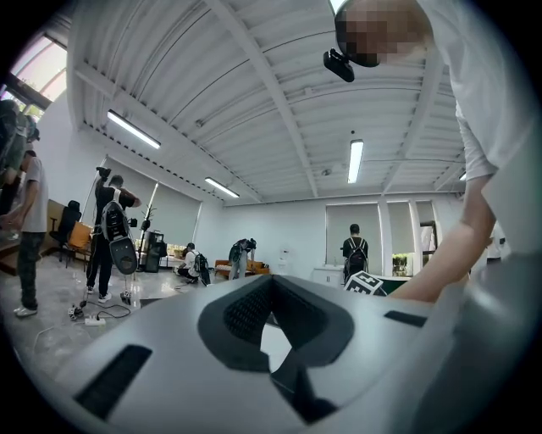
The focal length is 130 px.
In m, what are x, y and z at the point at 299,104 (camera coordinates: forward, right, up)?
(1.355, 0.375, 1.431)

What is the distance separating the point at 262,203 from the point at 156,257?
3.507 metres

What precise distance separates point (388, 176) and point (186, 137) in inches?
173.98

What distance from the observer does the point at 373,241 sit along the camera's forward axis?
9.301ft

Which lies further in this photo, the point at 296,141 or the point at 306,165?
the point at 306,165

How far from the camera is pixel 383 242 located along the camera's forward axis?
2.683m

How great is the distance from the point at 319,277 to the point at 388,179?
2832mm

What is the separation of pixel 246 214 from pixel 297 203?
1907 millimetres

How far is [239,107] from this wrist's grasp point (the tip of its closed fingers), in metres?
2.093

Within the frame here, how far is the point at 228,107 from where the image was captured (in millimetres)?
1448

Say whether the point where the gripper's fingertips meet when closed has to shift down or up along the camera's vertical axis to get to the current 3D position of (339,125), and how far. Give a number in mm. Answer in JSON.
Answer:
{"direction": "up", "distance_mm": 1361}

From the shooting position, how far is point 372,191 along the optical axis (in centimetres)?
290.0

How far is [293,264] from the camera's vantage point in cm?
347.7

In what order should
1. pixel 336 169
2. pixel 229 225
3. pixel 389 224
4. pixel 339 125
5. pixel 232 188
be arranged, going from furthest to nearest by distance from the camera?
1. pixel 229 225
2. pixel 232 188
3. pixel 389 224
4. pixel 336 169
5. pixel 339 125

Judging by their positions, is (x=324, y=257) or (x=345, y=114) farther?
(x=324, y=257)

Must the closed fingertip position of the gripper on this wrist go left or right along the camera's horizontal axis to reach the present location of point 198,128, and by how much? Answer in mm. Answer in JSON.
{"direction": "left", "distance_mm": 1249}

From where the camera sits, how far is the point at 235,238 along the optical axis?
450.6 cm

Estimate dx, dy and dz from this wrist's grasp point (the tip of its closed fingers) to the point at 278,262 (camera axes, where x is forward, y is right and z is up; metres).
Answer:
(3.207, 0.193, -1.256)

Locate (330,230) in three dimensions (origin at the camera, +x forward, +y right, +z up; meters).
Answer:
(3.386, 1.684, -0.483)

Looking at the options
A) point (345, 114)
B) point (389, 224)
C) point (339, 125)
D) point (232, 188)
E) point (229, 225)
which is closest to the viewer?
point (345, 114)

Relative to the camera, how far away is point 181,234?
148.88 inches

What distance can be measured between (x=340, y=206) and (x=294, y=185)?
150.6cm

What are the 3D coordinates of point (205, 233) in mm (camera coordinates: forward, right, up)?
(4471, -2452, -740)

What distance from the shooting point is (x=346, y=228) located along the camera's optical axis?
323.0cm

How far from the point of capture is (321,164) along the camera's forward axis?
246.4 centimetres

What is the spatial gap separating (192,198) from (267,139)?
3.567 m

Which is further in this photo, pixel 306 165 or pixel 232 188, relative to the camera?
pixel 232 188
